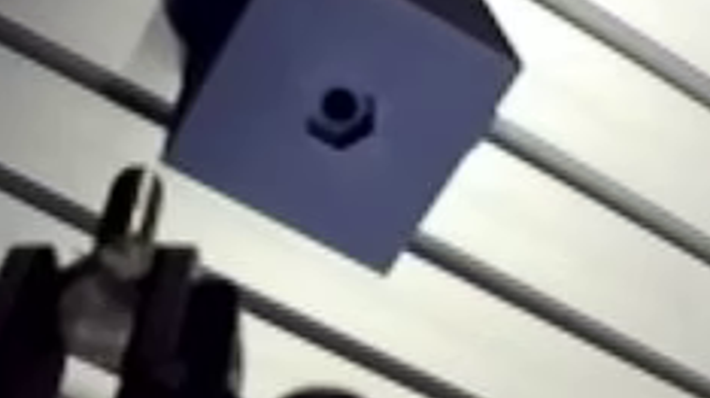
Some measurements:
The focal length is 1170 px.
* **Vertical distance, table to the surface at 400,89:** 7.0 cm
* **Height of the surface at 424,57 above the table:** 7.0 cm
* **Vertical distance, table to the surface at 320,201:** 7.1 cm
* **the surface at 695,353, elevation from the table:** 0.0 cm
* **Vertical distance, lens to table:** 37.0 cm
